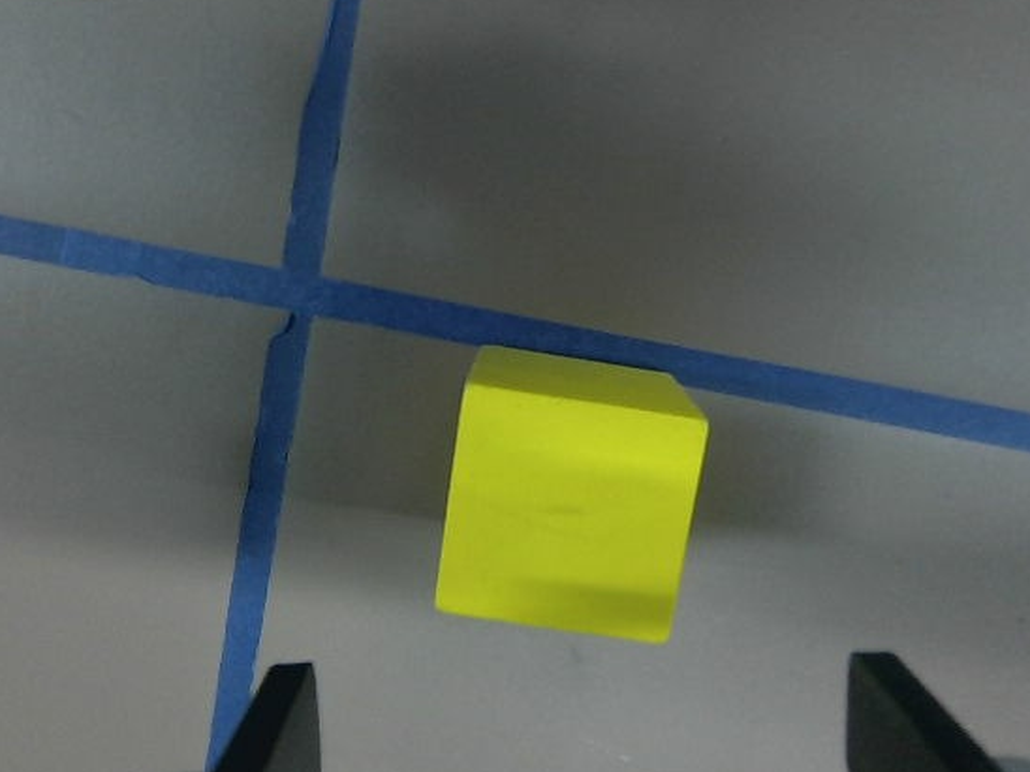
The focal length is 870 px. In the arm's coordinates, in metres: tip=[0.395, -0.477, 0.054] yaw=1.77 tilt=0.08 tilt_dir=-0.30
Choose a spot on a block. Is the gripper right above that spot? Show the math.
Block: pixel (572, 493)
Where the gripper would land: (574, 651)
Error right in the picture ~ -0.001 m
Error up in the picture ~ 0.032 m
Picture right, in the arm's axes = (cos(yaw), sin(yaw)) = (cos(1.77), sin(1.77)) = (-0.198, 0.980)
Picture up, in the arm's axes = (-sin(yaw), cos(yaw)) = (-0.980, -0.198)
Move = error right * picture right + error up * picture up = -0.001 * (-0.198, 0.980) + 0.032 * (-0.980, -0.198) = (-0.031, -0.007) m
Target = tip + move = (0.395, -0.477) + (-0.031, -0.007) = (0.364, -0.484) m
Length of the move = sqrt((-0.031)**2 + (-0.007)**2) = 0.032 m
Lined up (within 0.02 m)? 0.032 >= 0.02, so no
